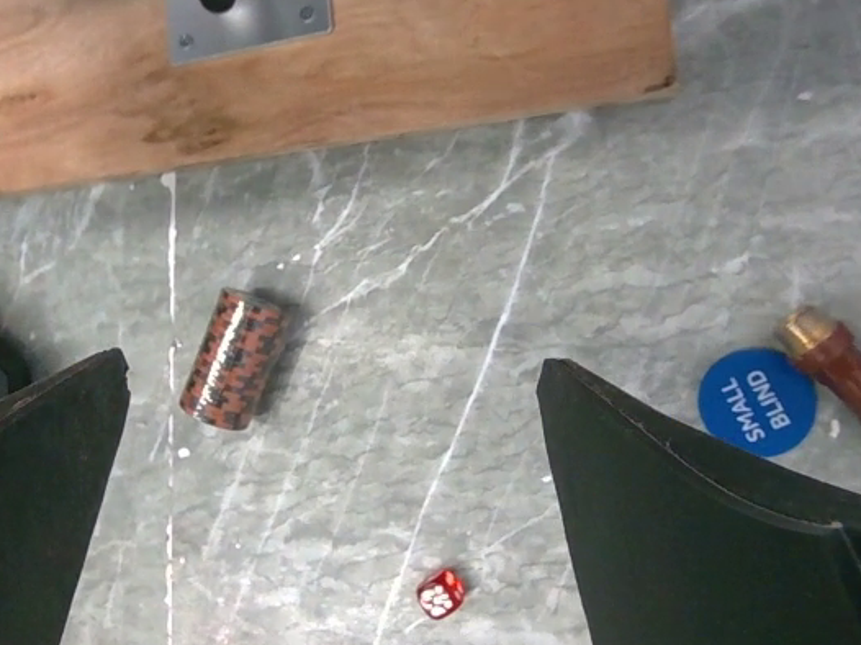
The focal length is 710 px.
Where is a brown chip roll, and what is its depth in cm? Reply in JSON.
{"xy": [244, 339], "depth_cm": 36.3}
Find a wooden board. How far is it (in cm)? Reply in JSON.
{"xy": [504, 22], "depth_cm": 36.1}
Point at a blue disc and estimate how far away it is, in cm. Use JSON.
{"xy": [755, 390], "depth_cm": 32.4}
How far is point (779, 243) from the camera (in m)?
0.328
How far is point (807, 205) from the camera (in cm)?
32.6
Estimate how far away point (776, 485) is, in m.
0.079
